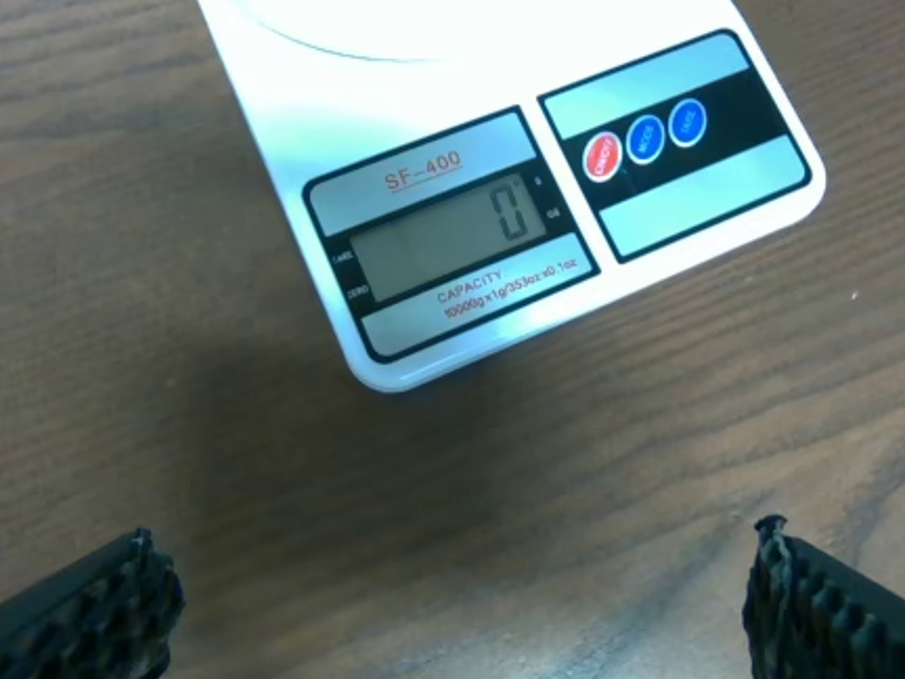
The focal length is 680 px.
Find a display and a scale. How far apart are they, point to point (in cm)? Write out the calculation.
Display: at (484, 221), depth ≈ 19.1 cm
Scale: at (531, 135), depth ≈ 19.7 cm
Gap across the image ≈ 2.9 cm
Depth gap = 19.7 - 19.1 = 0.6 cm
Total distance = √(gap across the image² + depth gap²) = √(2.9² + 0.6²) = 3.0 cm
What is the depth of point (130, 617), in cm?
8.8
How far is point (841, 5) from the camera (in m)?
0.24
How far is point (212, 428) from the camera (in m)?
0.19
